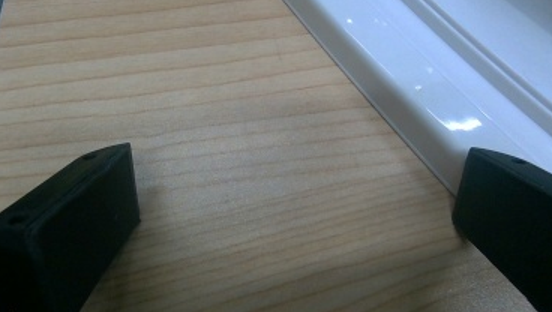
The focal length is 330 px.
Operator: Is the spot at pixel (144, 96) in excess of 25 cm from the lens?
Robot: No.
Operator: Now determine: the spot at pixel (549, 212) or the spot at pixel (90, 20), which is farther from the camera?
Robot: The spot at pixel (90, 20).
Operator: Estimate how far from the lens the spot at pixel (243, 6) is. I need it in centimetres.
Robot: 12.9 cm.
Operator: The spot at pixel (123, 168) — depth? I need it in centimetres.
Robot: 7.4 cm.
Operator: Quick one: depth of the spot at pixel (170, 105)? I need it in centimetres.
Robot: 11.0 cm.
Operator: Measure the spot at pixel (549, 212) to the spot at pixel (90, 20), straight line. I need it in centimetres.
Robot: 15.3 cm.
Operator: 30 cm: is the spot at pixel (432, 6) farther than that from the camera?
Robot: No.
